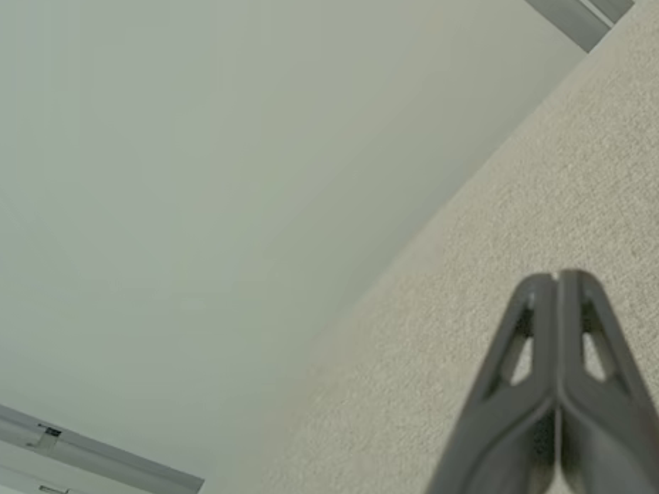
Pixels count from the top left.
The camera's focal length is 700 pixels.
measured depth of the point at (406, 315): 44.8 cm
camera-nearest of the point at (110, 435) and the point at (524, 68): the point at (524, 68)
viewer distance to the point at (74, 266): 96.6 cm
camera range to the point at (273, 442): 57.3 cm
depth to the point at (418, 139): 82.5 cm
distance camera to the point at (235, 359): 104.2 cm
